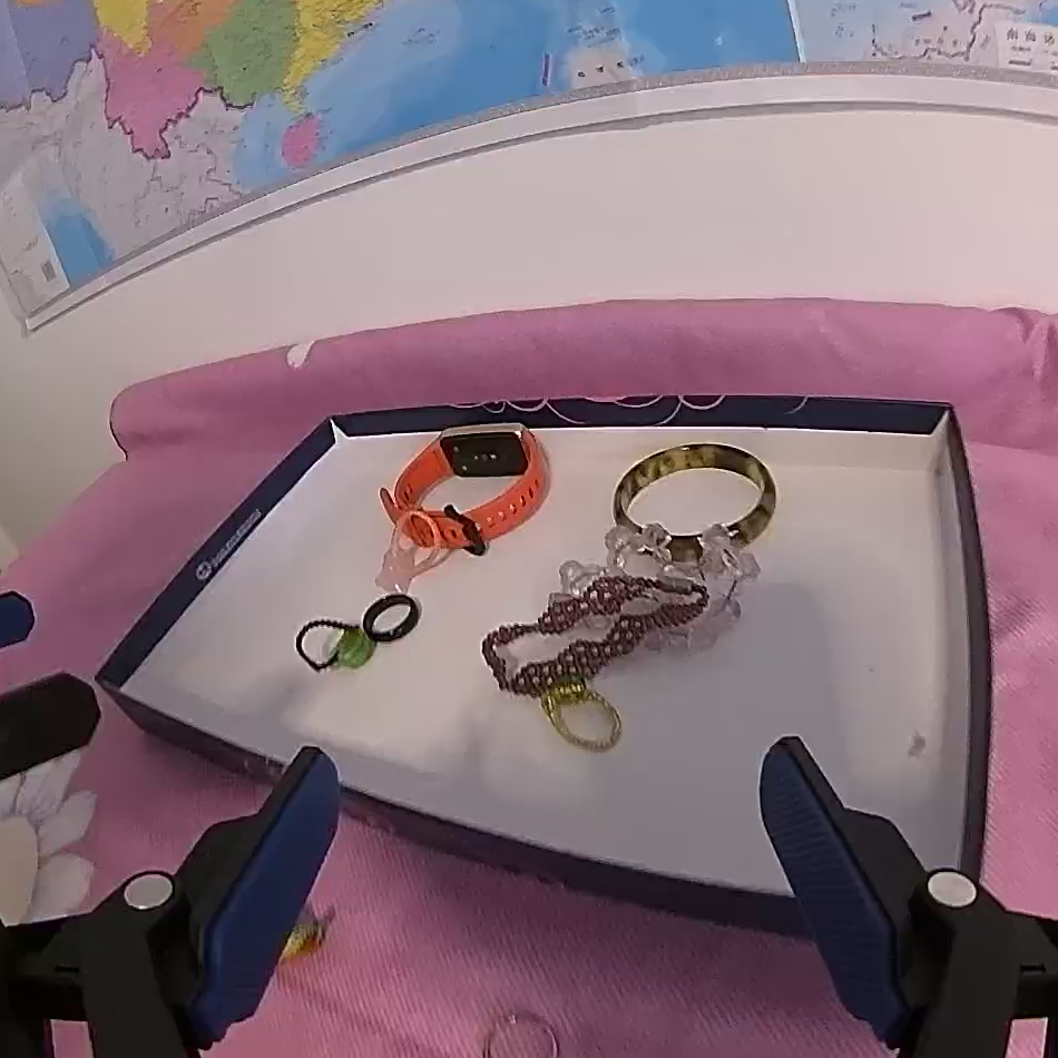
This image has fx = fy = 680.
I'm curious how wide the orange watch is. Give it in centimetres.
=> 6.7 centimetres
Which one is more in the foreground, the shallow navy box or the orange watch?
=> the shallow navy box
